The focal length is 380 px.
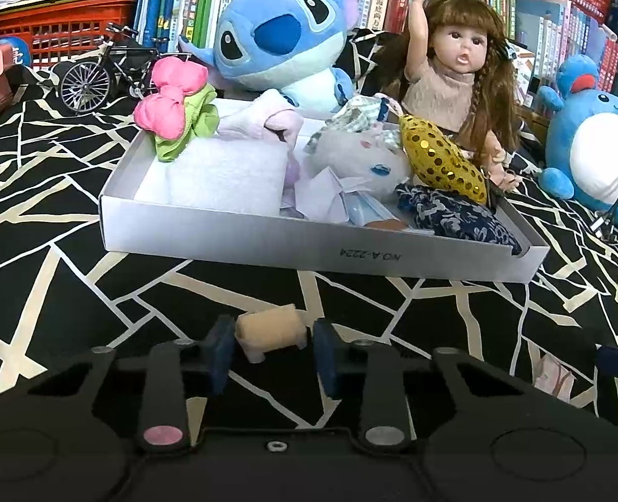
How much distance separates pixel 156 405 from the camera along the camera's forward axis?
65 millimetres

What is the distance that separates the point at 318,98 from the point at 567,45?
1.694 ft

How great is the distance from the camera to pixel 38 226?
19.5cm

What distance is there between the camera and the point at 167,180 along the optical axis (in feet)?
0.631

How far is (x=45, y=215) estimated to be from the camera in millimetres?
204

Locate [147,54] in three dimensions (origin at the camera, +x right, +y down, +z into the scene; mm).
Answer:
(-191, -237, 383)

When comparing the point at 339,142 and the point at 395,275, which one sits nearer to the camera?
the point at 395,275

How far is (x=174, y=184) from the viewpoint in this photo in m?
0.191

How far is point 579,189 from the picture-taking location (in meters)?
0.451

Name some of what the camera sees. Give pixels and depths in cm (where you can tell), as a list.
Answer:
- doll [456,83]: 41.0 cm
- pink bow [172,98]: 25.1 cm
- white box [319,255]: 21.5 cm
- toy bicycle [102,73]: 36.1 cm
- round blue plush [603,159]
- gold sequin pouch [441,159]: 27.1 cm

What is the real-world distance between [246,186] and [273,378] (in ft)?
0.337

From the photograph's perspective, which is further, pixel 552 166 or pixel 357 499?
pixel 552 166

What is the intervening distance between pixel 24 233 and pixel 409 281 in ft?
0.803

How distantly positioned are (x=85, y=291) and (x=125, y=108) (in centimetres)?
31.4

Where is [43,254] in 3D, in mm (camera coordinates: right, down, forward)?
(-151, 3, 178)

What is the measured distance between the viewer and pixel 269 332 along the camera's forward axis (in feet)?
0.525

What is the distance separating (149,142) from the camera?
0.272 m

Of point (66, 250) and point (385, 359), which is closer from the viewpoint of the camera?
point (385, 359)
